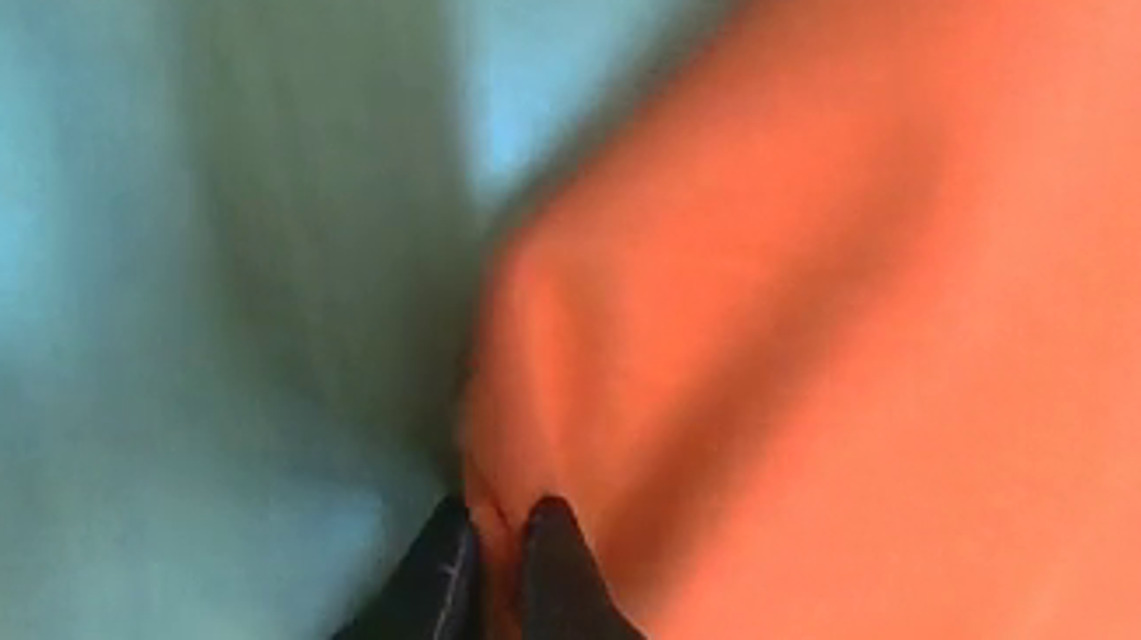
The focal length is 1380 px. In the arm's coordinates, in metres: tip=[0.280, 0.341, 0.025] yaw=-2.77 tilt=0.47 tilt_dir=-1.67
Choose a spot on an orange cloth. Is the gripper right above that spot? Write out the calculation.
Orange cloth: at (1104, 337)
Going straight down, the gripper lands at: (492, 497)
Gap right in the image ~ 0.073 m
Gap up in the image ~ 0.012 m
Image right, in the arm's axes = (cos(yaw), sin(yaw)) = (cos(-2.77), sin(-2.77)) = (-0.932, -0.363)
Image up, in the arm's axes = (-sin(yaw), cos(yaw)) = (0.363, -0.932)
Move = gap right * image right + gap up * image up = 0.073 * (-0.932, -0.363) + 0.012 * (0.363, -0.932) = (-0.064, -0.038) m
Target = tip + move = (0.280, 0.341) + (-0.064, -0.038) = (0.216, 0.303) m
Length of the move = sqrt((-0.064)**2 + (-0.038)**2) = 0.074 m
Lined up (within 0.02 m)? 0.074 >= 0.02, so no
